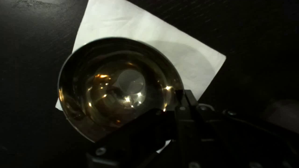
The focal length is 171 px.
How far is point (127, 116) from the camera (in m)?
0.205
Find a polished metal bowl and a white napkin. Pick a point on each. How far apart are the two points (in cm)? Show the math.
Polished metal bowl: pixel (102, 91), depth ≈ 20.1 cm
White napkin: pixel (111, 21), depth ≈ 19.3 cm
Difference in the image plane ≈ 8.0 cm
Depth difference = 20.1 − 19.3 = 0.8 cm
Distance = √(difference in the image plane² + depth difference²) = √(8.0² + 0.8²) = 8.0 cm
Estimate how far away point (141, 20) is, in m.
0.190
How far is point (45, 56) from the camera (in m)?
0.215
